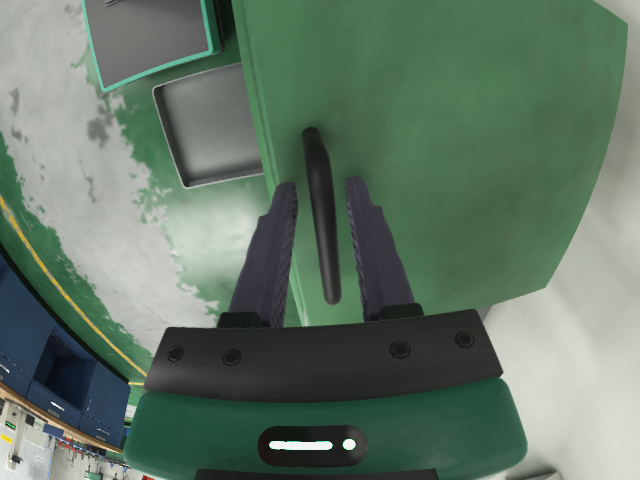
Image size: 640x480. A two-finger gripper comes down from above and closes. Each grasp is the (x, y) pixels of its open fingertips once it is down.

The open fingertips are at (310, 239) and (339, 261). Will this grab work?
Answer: No

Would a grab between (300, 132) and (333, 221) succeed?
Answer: No

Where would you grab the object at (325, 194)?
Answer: [[293, 218], [349, 210]]

